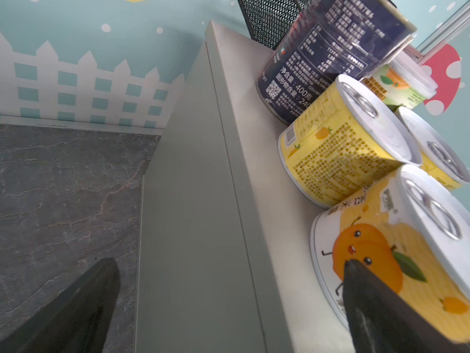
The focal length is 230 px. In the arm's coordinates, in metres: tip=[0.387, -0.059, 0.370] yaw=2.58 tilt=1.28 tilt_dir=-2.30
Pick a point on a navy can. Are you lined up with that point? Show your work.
Navy can: at (350, 31)
Spot straight below the gripper: (105, 352)
Offset right in the image ≈ 0.056 m
Offset up in the image ≈ 0.129 m
Image right, in the arm's axes = (cos(yaw), sin(yaw)) = (cos(2.58), sin(2.58)) = (-0.846, 0.533)
Image up, in the arm's axes = (-sin(yaw), cos(yaw)) = (-0.533, -0.846)
Move = offset right × image right + offset up × image up = 0.056 × (-0.846, 0.533) + 0.129 × (-0.533, -0.846) = (-0.116, -0.079) m
Goal = tip + move = (0.387, -0.059) + (-0.116, -0.079) = (0.271, -0.138) m
Length of the move = √((-0.116)² + (-0.079)²) = 0.140 m
Lined up (within 0.02 m)? 0.140 ≥ 0.02, so no
